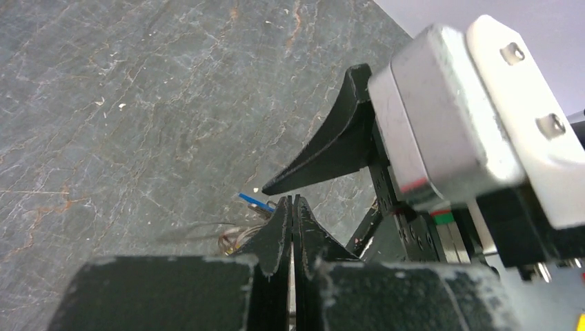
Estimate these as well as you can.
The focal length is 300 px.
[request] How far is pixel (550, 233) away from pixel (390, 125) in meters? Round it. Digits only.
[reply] 0.04
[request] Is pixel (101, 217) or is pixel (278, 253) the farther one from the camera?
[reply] pixel (101, 217)
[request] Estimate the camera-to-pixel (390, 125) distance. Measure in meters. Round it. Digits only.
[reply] 0.08
